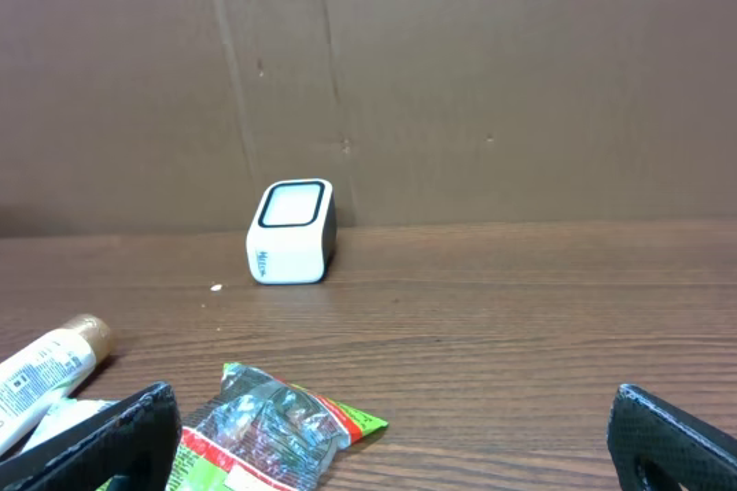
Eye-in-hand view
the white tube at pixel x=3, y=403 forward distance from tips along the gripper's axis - 17cm
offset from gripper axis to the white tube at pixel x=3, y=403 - Left 29cm, down 17cm
